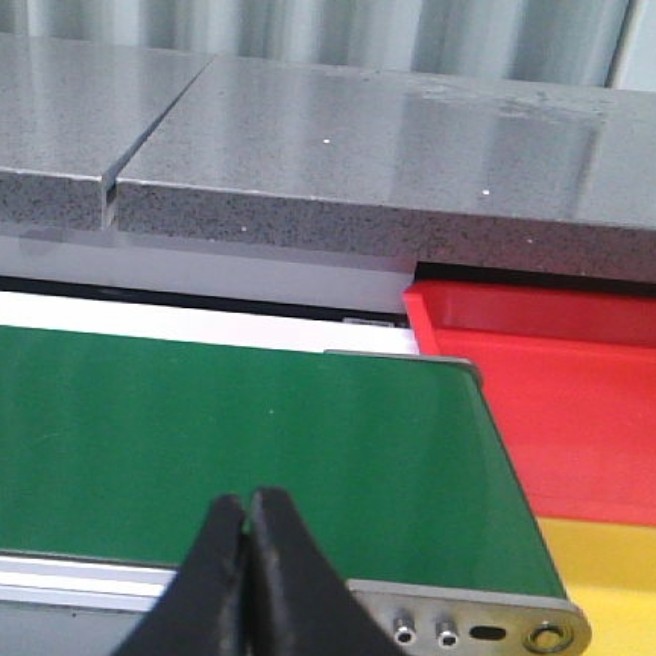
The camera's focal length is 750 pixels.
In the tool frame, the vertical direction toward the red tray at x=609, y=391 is down.
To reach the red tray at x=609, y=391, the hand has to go right.
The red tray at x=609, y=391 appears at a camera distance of 0.496 m.
